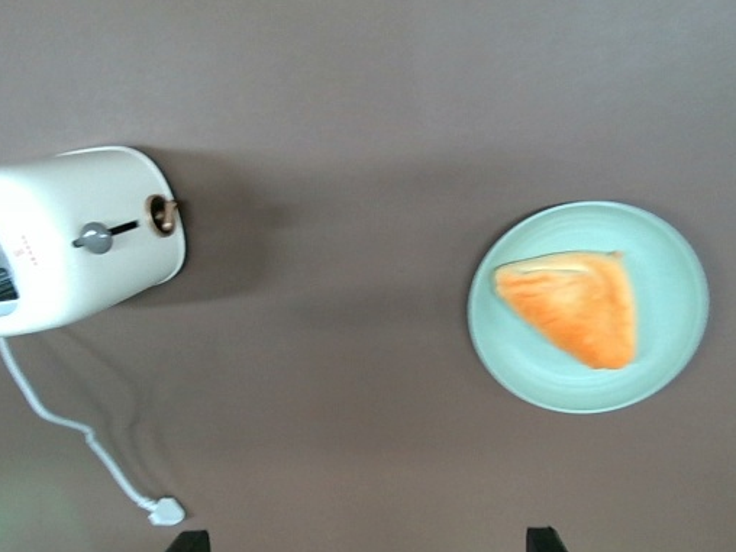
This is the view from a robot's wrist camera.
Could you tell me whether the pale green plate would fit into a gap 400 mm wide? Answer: yes
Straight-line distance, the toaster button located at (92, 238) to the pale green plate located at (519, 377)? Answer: 381 mm
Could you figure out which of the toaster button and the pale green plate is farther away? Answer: the pale green plate
